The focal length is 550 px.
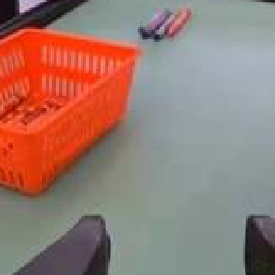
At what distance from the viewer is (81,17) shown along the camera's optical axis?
0.69 m

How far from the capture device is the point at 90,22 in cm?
67.8

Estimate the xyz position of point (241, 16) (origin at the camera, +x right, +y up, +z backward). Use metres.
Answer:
(0.136, 0.159, -0.721)

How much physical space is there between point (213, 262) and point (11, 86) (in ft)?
0.80

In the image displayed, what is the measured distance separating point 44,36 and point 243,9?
0.37m

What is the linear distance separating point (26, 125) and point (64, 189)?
8.0 centimetres

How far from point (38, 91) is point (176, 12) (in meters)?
0.30

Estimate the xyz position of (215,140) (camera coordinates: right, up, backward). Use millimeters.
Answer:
(63, -3, -447)

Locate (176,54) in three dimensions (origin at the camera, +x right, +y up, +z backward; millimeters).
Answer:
(42, 90, -602)

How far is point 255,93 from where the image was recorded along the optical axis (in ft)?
1.72

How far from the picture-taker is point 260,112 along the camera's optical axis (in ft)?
1.61

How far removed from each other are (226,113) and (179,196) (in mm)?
132

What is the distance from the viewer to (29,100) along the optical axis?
0.48m

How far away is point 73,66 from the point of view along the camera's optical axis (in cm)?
46.9

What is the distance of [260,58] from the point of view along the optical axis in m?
0.60

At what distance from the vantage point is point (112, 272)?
12.41 inches

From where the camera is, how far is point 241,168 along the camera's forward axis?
413 millimetres
